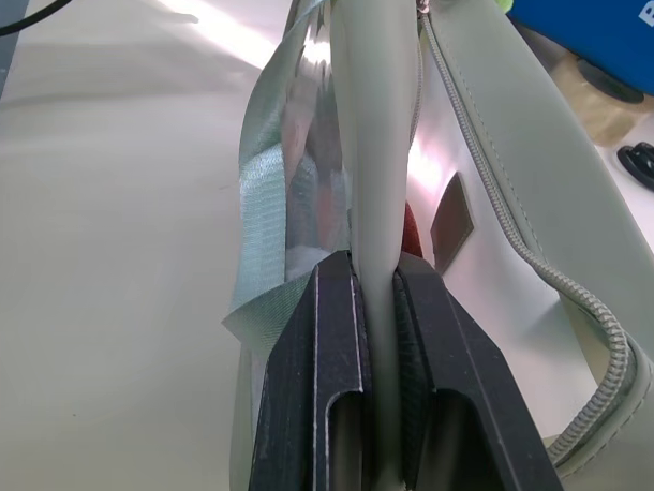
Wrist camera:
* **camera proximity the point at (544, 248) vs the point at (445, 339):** The point at (445, 339)
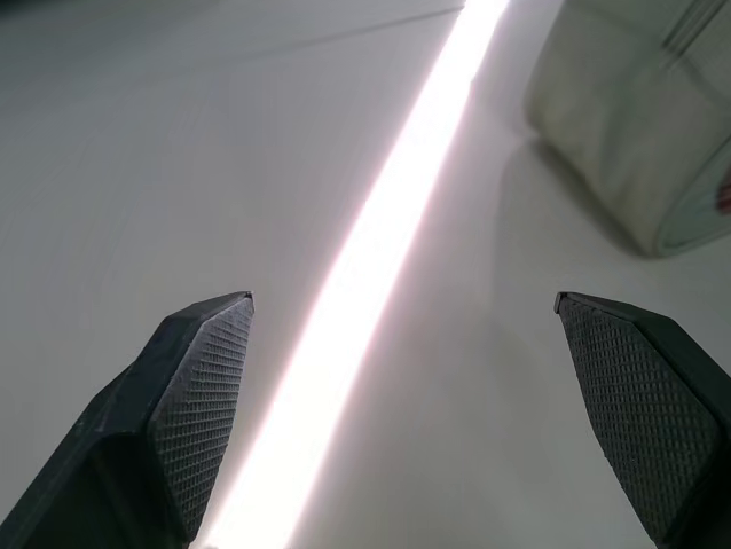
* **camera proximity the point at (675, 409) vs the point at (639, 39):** The point at (675, 409)
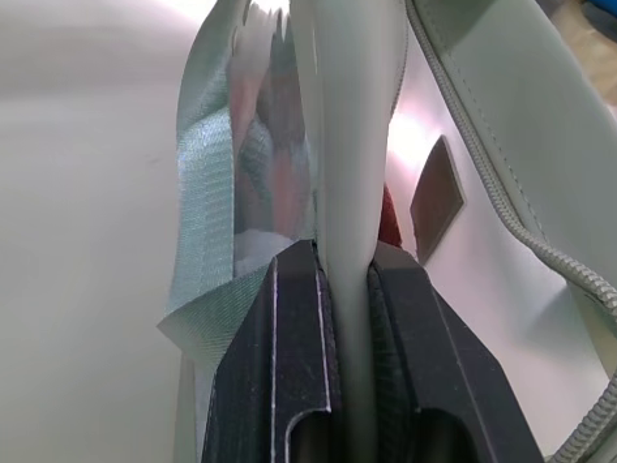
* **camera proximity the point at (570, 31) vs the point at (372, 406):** The point at (372, 406)
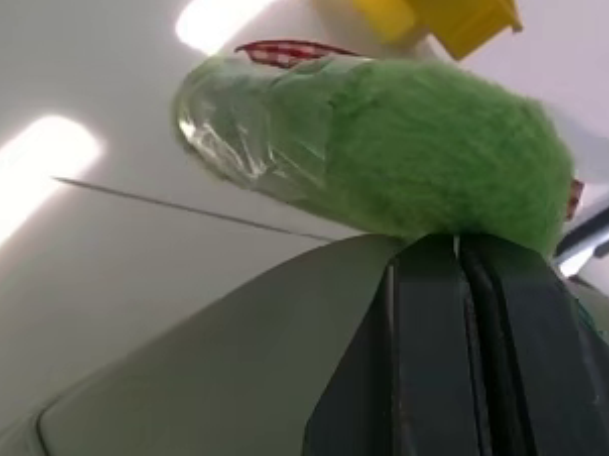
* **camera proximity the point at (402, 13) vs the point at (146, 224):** The point at (146, 224)
